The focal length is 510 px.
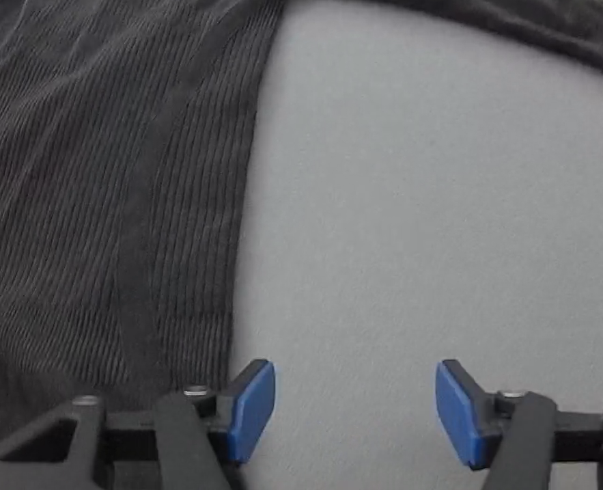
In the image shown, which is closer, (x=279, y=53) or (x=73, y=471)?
(x=73, y=471)

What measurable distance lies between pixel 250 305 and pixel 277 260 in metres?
0.03

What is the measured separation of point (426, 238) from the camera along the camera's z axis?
233mm

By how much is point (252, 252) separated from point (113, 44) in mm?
195

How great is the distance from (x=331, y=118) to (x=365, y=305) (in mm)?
111

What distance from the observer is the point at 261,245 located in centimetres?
24.2

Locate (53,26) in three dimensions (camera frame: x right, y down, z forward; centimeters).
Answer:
(-20.1, -17.0, 34.3)

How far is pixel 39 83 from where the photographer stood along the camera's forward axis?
0.31 meters

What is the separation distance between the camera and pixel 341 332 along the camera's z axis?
0.710 feet

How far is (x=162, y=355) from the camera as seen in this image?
21.1 centimetres

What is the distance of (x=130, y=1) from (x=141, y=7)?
0.048ft

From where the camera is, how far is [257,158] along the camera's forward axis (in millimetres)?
267

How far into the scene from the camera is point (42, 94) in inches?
11.95

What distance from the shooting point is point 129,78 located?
297mm

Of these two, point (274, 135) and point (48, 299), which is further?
point (274, 135)

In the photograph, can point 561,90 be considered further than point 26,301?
Yes

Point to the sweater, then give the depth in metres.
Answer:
(74, 147), 0.277 metres

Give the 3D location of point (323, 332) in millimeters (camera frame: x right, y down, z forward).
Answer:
(9, 38, 217)
